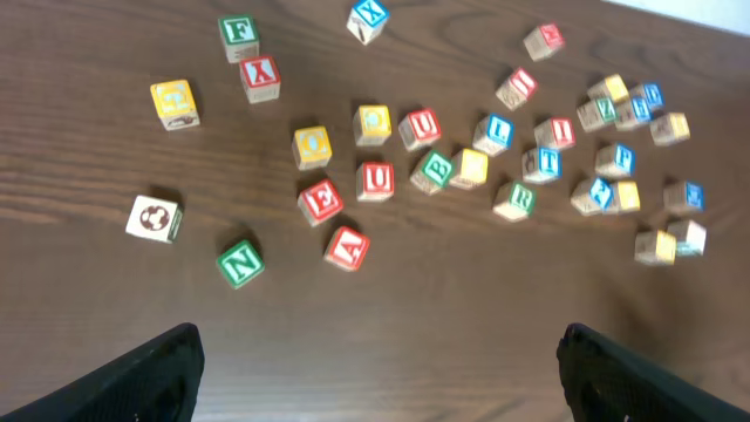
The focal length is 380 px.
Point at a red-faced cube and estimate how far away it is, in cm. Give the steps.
Position in the image: (376, 186)
Opposite edges: (375, 162), (375, 201)
Size in the image = 201 − 162 = 39 px
Actual size ≈ 3.7 cm
Distance from the camera = focal length × actual size ÷ size in the image = 380 × 3.7 ÷ 39 = 36.1 cm
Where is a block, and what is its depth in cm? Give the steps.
Position in the image: (170, 94)
Opposite edges: (168, 82), (182, 128)
Size in the image = √((182 − 168)² + (128 − 82)²) = 48 px
Actual size ≈ 4.0 cm
Distance from the camera = focal length × actual size ÷ size in the image = 380 × 4.0 ÷ 48 = 31.7 cm
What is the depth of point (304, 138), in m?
0.353
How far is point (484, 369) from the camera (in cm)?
39.2
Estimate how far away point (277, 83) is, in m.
0.357
